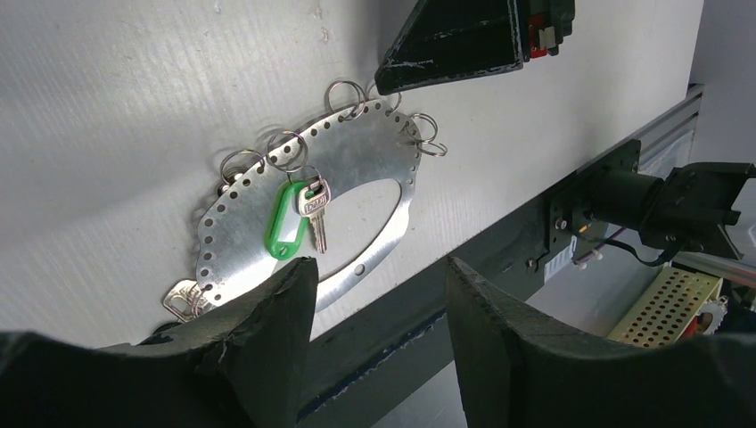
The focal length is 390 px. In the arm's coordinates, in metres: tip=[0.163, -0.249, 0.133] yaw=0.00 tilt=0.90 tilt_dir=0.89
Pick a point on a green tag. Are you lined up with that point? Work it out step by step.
Green tag: pixel (287, 226)
Where the gripper would land if it went straight down: (272, 219)
Gap right in the image ≈ 0.009 m
Gap up in the image ≈ -0.006 m
Image right, in the arm's axes = (cos(yaw), sin(yaw)) = (cos(0.00), sin(0.00)) = (1.000, 0.000)
Image up, in the arm's axes = (-sin(yaw), cos(yaw)) = (0.000, 1.000)
Move = gap right * image right + gap up * image up = 0.009 * (1.000, 0.000) + (-0.006) * (0.000, 1.000) = (0.009, -0.006) m
Goal = tip + move = (0.163, -0.249) + (0.009, -0.006) = (0.172, -0.255) m
Distance to move = sqrt(0.009^2 + (-0.006)^2) = 0.011 m
Lined up (within 0.02 m)? 0.011 < 0.02, so yes
